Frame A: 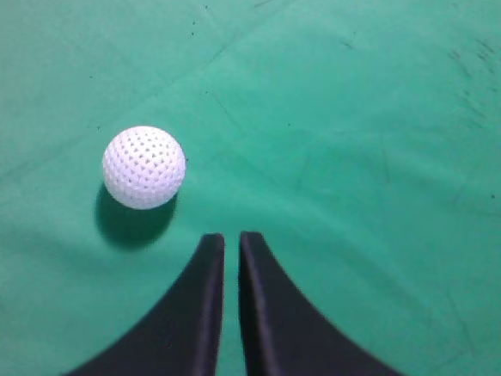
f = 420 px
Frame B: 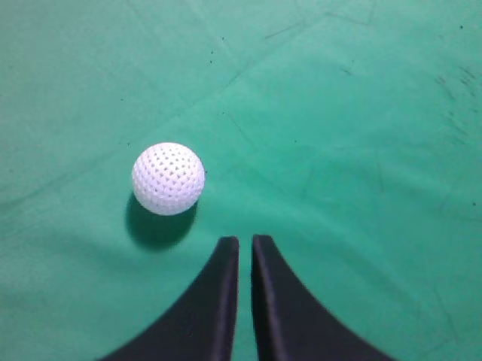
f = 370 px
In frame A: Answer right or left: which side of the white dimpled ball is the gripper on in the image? right
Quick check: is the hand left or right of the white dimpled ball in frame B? right
